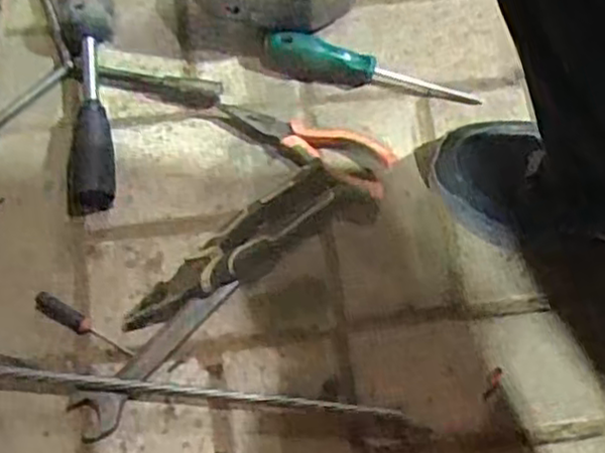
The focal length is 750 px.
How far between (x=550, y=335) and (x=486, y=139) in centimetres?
16.4

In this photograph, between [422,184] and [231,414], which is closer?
[231,414]

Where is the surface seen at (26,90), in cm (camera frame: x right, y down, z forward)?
(-23.1, -11.4, 63.1)

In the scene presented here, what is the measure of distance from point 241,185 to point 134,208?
88 millimetres

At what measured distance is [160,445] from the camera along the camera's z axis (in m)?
0.557

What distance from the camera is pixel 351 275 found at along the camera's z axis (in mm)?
599

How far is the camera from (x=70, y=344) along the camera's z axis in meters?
0.575

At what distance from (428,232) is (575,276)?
0.386 feet

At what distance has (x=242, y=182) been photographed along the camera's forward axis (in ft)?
2.014

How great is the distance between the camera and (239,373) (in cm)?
57.4

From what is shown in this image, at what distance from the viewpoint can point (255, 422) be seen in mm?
561

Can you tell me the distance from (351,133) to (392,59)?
0.084m

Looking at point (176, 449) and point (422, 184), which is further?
point (422, 184)

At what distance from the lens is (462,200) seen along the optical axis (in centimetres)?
58.8

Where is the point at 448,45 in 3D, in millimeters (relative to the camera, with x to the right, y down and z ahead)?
(128, -159, 656)

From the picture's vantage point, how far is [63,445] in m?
0.551

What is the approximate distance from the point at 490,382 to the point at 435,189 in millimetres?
156

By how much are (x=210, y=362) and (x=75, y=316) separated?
0.110 meters

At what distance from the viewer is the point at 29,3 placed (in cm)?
65.4

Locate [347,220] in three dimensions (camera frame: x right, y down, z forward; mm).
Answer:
(36, -5, 607)
